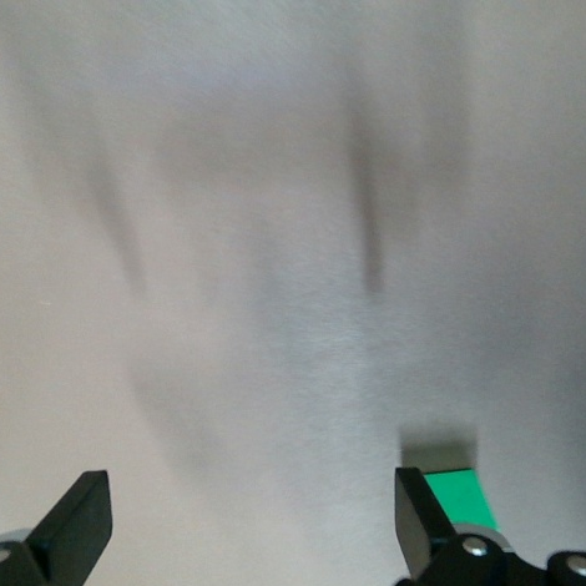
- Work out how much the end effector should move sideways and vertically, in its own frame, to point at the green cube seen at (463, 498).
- 9.0 cm right; 3.3 cm down
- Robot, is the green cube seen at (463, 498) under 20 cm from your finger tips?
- Yes
